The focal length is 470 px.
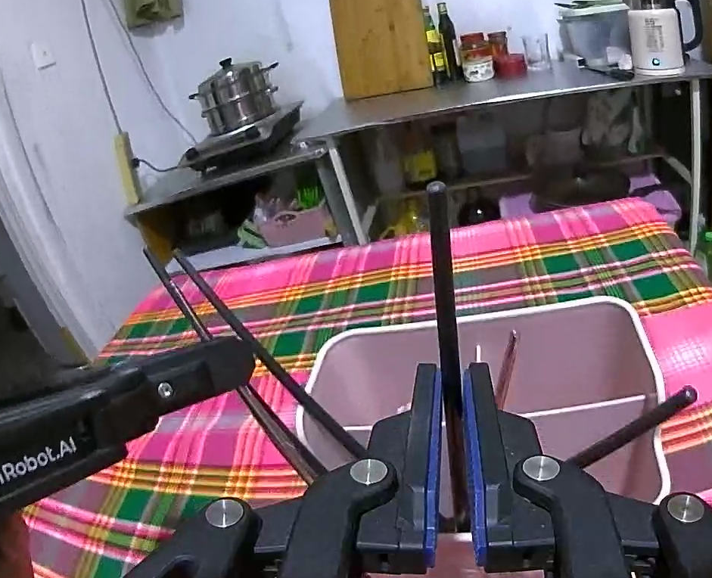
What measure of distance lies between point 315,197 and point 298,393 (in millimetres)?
1165

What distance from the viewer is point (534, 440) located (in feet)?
0.286

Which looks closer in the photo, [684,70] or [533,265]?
[533,265]

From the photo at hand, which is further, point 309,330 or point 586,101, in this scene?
point 586,101

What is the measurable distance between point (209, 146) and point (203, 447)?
3.673ft

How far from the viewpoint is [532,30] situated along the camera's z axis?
1.278m

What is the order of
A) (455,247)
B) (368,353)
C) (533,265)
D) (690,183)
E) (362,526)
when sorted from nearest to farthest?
(362,526), (368,353), (533,265), (455,247), (690,183)

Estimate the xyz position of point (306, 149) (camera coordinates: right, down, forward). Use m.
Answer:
(-0.140, -0.370, 1.214)

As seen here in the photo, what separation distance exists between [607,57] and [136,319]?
1.336m

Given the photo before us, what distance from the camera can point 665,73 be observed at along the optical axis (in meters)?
0.881

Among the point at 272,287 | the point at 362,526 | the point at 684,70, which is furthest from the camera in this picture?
the point at 684,70

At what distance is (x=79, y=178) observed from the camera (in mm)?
1217

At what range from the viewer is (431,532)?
0.222ft

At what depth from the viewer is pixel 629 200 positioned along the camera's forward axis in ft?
1.706

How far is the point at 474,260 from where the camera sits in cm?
50.9

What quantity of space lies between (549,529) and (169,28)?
6.343ft

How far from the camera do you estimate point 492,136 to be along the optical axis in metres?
1.395

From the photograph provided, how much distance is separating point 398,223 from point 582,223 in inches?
44.10

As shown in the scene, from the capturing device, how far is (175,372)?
0.461 feet

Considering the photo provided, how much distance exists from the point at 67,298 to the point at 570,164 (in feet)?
5.295

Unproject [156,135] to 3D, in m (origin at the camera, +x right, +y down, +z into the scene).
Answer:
(-0.759, -0.543, 1.547)

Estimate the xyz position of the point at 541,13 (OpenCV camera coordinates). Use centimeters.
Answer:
(56.8, -90.4, 123.8)

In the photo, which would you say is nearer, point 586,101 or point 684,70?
point 684,70
